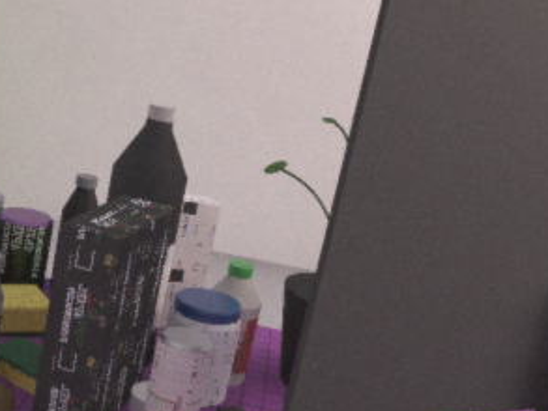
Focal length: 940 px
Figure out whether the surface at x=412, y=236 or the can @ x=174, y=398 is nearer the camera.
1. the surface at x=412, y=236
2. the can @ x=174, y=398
1

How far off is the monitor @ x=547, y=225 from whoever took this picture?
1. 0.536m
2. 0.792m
2

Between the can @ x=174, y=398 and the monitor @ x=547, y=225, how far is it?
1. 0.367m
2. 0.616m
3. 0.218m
1

